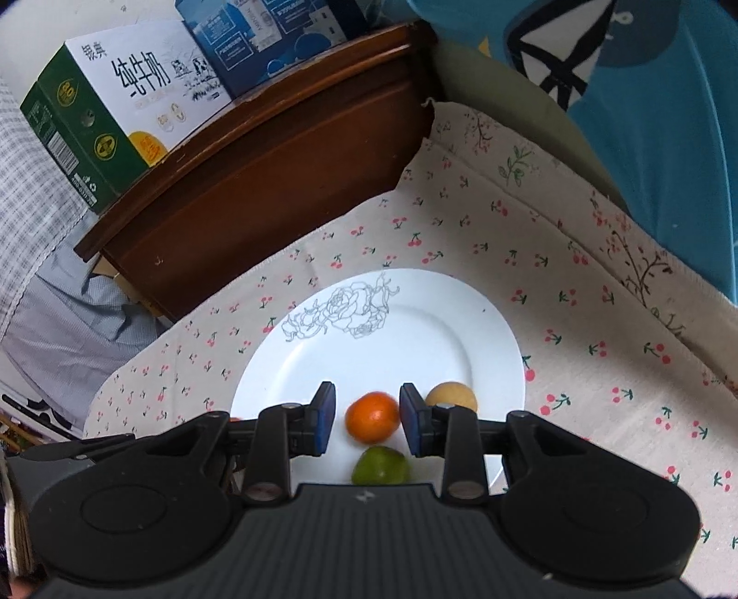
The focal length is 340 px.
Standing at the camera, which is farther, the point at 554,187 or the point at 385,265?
the point at 385,265

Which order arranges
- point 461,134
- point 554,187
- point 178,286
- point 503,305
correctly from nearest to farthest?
1. point 554,187
2. point 503,305
3. point 461,134
4. point 178,286

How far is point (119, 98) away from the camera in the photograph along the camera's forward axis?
0.25 m

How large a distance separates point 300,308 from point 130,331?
0.53m

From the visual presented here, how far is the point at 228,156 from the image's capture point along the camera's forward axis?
0.32 metres

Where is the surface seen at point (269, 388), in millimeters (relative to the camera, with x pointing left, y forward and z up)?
(74, 253, -60)

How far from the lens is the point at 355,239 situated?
0.34 m

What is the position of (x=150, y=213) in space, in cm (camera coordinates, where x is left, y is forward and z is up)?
(25.3, 33.8, 11.5)

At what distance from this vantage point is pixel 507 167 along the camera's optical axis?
21.8 cm

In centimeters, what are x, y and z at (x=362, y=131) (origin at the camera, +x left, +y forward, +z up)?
(0.3, 32.4, 18.7)

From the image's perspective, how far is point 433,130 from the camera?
31.0 cm

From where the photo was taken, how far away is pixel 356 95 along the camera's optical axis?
0.968 ft

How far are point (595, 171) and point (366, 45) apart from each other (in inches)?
9.28

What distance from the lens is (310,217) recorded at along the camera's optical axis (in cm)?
38.9

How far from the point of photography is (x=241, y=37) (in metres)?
0.39

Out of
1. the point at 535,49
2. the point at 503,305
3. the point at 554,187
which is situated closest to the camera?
the point at 535,49

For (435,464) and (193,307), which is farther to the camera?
(193,307)

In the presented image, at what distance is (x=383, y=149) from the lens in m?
0.34

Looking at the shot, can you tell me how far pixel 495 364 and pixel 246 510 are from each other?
0.548ft

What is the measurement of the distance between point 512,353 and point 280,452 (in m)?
0.15

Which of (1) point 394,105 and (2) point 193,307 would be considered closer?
(1) point 394,105

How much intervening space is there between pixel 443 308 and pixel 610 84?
175 mm

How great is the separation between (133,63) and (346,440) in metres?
0.48
